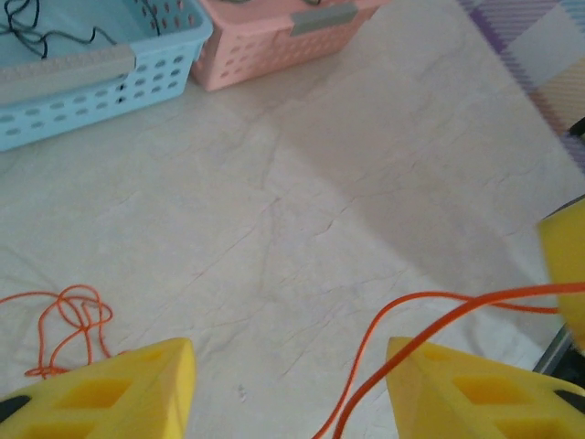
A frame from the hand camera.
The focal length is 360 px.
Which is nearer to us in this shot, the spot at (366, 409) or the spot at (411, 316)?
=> the spot at (366, 409)
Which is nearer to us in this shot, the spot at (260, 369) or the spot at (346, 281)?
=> the spot at (260, 369)
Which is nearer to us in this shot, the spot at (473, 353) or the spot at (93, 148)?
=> the spot at (93, 148)
